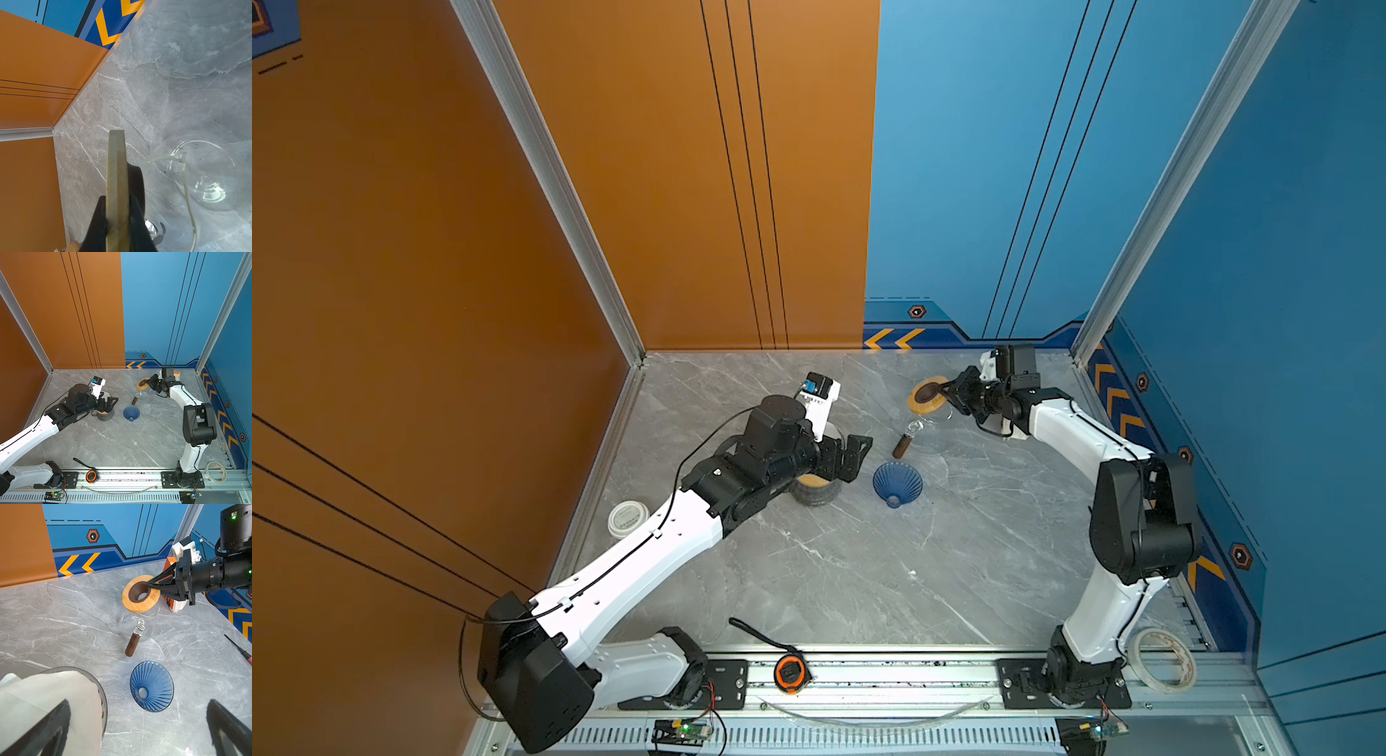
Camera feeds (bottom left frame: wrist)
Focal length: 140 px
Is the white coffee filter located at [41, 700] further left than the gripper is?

yes

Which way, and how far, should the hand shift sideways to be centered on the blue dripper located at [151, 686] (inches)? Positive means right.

1.3

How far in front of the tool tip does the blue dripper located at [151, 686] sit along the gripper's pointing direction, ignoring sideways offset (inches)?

7.4

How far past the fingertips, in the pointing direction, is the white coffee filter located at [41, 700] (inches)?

1.3

